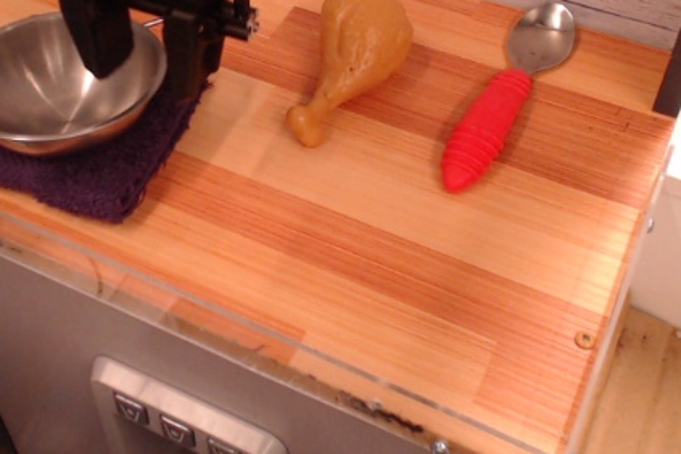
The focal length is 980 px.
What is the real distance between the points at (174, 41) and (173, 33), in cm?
0.4
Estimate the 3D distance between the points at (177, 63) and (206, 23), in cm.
2.2
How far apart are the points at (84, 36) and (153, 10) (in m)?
0.036
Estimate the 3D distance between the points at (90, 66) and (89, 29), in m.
0.022
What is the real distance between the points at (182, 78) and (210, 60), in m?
0.023
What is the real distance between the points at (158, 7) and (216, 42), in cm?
3.1
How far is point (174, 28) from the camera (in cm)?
38.3
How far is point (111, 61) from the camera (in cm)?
43.2
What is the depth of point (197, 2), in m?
0.380
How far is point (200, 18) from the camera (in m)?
0.381
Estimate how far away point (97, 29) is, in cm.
41.4
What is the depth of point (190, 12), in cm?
37.7
